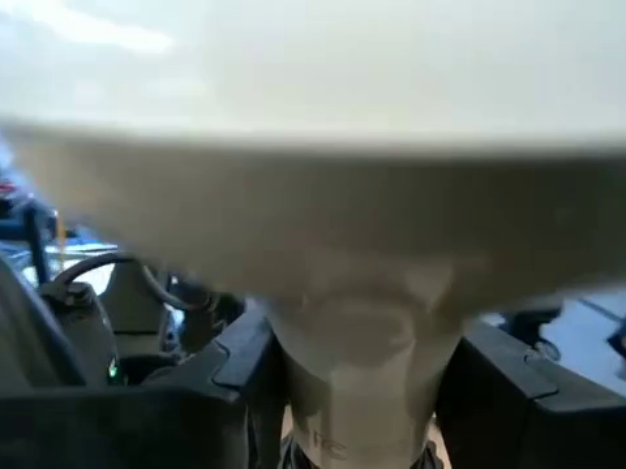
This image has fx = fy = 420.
In the comparison between the surface at (112, 435) and the surface at (261, 426), the closer to the camera is the surface at (112, 435).
Of the surface at (446, 435) and the surface at (63, 416), the one nearer the lens is the surface at (63, 416).
distance from the surface at (197, 386) to the surface at (63, 416) is roughly 0.025 m
The surface at (197, 386) lies at roughly 0.060 m from the camera.
In this image, the depth of the surface at (407, 429) is roughly 0.081 m.
